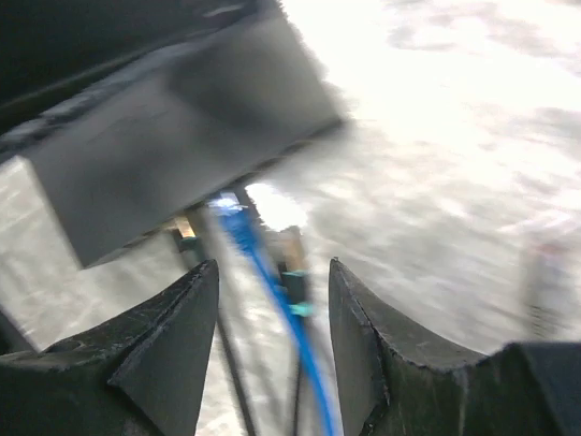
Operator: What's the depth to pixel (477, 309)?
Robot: Roughly 0.199 metres.
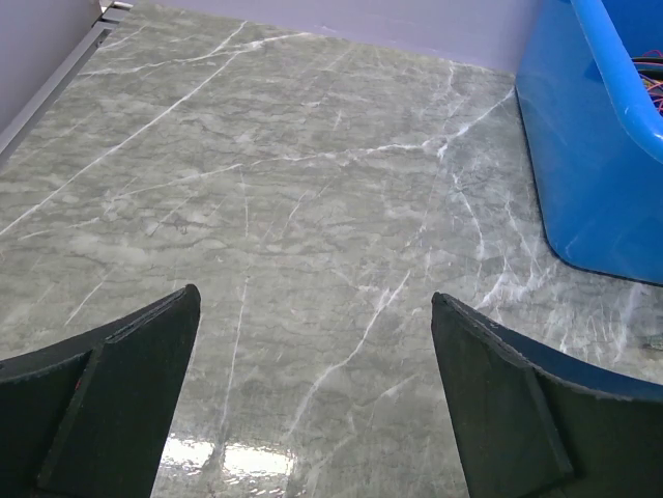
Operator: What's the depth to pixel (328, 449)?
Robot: Roughly 0.209 metres.
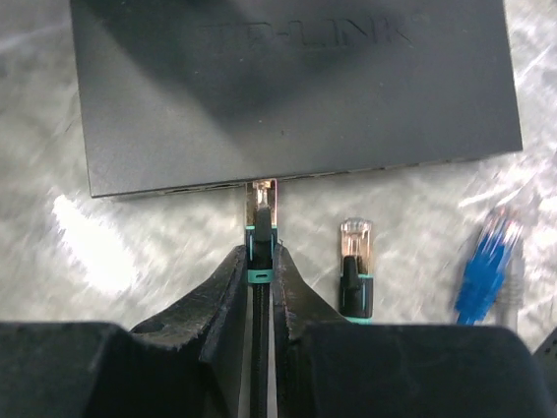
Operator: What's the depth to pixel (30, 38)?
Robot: Roughly 0.147 metres.
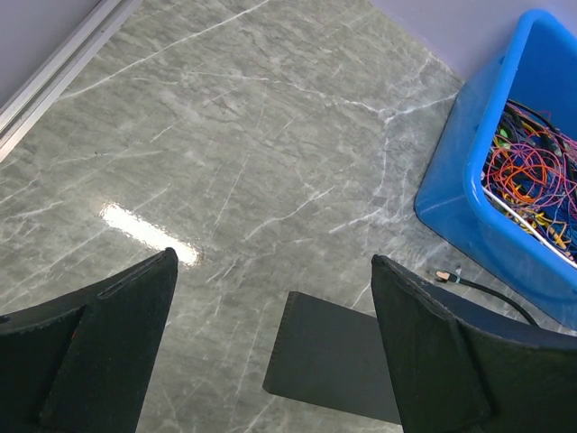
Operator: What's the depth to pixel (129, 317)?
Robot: Roughly 0.106 metres.
